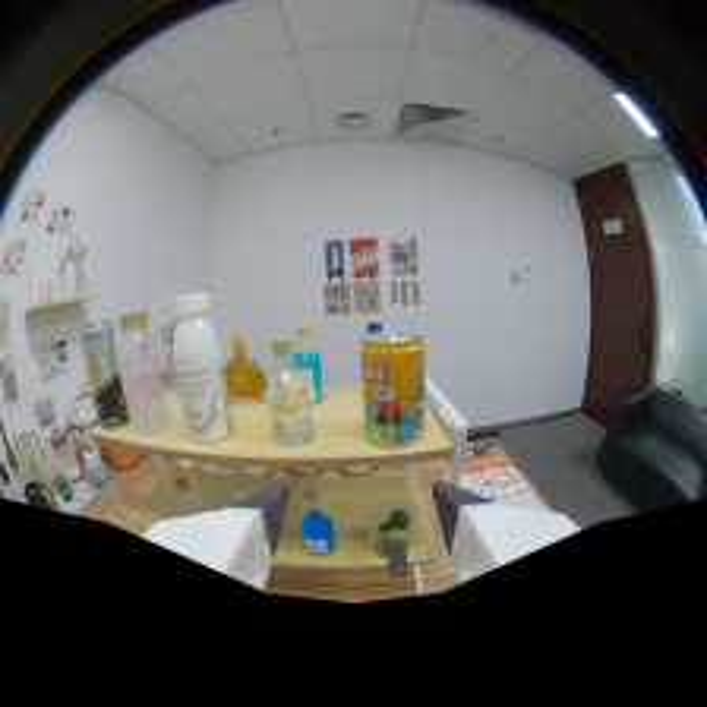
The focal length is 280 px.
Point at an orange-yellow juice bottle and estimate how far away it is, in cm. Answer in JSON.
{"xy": [392, 386], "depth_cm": 21.7}
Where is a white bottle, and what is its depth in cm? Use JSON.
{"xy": [197, 370], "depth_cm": 22.8}
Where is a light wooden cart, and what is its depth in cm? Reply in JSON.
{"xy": [339, 446], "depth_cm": 24.0}
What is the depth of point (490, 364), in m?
2.08
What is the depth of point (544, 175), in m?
1.72
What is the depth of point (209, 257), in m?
1.90
